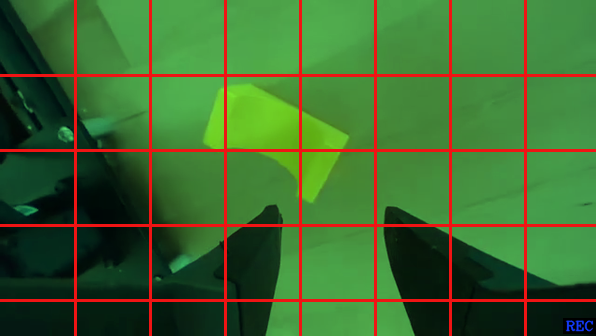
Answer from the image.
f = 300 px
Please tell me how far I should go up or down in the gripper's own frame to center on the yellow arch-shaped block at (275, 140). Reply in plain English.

The TCP, moving up or down in the tool frame to center on the yellow arch-shaped block at (275, 140), needs to go 16 mm up.

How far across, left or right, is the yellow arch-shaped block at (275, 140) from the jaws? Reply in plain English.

I need to move sideways to line up with the yellow arch-shaped block at (275, 140), and the move is 24 mm to the left.

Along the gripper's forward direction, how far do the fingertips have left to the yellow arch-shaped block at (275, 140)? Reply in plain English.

In the gripper's forward direction, the gap from the tips to the yellow arch-shaped block at (275, 140) measures 58 mm.

